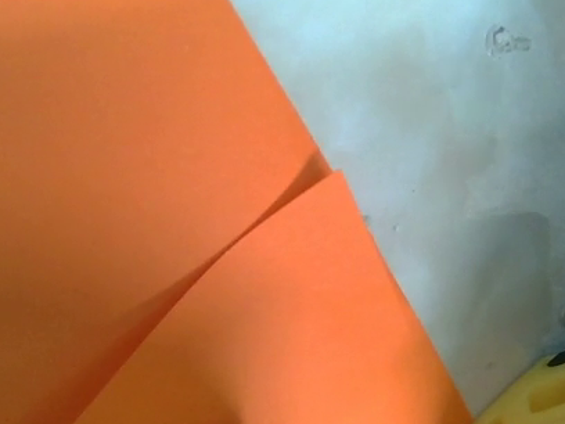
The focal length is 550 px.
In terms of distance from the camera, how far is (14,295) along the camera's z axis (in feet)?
0.226

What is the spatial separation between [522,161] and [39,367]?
4.20 inches

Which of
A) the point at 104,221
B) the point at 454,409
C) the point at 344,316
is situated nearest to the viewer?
the point at 104,221

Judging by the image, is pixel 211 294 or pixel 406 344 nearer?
pixel 211 294

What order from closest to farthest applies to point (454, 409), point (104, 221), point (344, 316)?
point (104, 221) → point (344, 316) → point (454, 409)

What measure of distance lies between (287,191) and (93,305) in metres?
0.036

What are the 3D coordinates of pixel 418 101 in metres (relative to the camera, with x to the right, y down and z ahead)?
(0.025, -0.020, 0.106)

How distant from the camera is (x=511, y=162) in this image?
12.3 centimetres

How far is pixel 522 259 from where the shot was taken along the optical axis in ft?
0.424

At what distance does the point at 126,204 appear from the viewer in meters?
0.077

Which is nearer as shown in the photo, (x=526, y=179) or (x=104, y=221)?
(x=104, y=221)

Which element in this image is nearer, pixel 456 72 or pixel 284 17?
pixel 284 17

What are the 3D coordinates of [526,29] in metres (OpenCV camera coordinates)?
(0.051, -0.038, 0.121)

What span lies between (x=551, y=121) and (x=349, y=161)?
59 millimetres

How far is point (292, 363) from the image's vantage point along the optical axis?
9.5 centimetres

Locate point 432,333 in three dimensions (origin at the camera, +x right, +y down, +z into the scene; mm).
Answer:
(31, 25, 115)

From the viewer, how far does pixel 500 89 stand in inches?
4.68

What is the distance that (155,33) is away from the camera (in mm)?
77

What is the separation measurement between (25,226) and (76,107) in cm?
1.7

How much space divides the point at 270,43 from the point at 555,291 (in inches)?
3.82

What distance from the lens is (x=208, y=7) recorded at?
0.266 ft

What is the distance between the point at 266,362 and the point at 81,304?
0.034 m

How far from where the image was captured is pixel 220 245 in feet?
0.281
